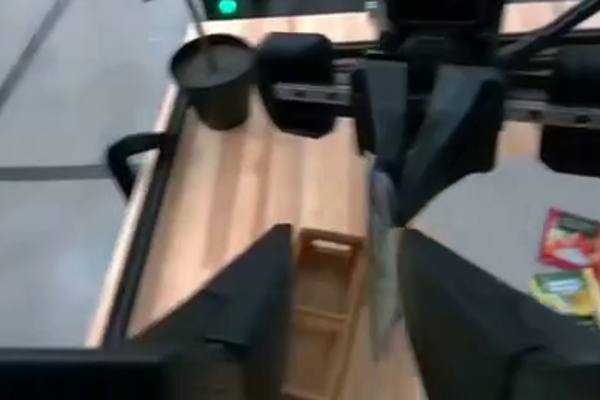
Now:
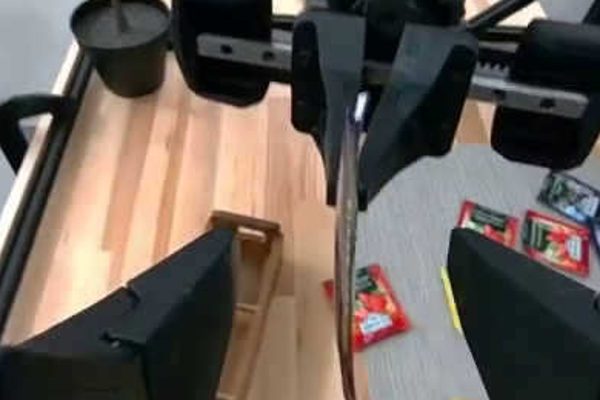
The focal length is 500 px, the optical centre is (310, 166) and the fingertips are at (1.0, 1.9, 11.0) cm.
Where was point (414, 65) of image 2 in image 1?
[448, 99]
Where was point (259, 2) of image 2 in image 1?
[319, 56]
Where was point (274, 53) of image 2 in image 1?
[337, 93]
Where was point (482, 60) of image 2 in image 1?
[519, 86]
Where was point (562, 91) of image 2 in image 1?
[597, 108]
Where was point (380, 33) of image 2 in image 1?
[425, 69]
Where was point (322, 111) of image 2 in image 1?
[374, 142]
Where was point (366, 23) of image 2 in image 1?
[408, 66]
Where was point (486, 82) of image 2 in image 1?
[524, 104]
